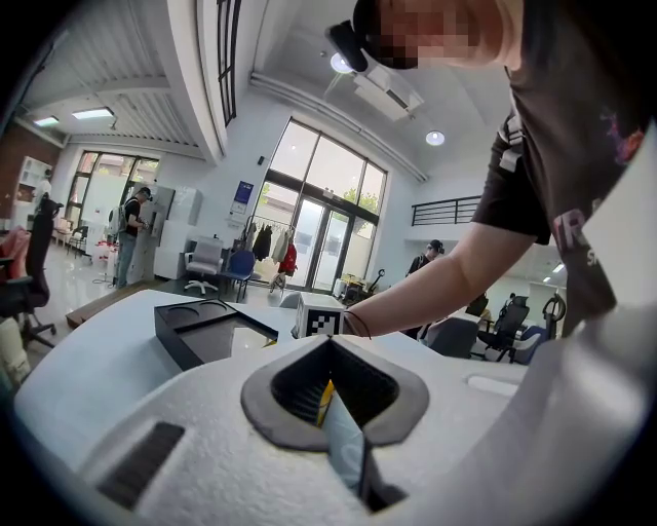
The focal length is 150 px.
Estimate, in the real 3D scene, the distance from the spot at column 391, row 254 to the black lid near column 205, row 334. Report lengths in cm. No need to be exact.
around 489 cm

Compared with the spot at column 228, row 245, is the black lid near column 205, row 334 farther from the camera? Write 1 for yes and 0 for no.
0

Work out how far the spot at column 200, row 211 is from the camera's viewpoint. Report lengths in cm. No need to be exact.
around 246 cm

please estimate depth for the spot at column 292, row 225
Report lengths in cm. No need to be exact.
around 359 cm

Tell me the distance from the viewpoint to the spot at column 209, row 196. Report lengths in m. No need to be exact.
around 2.50 m

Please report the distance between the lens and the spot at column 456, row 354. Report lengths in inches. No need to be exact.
around 37 in

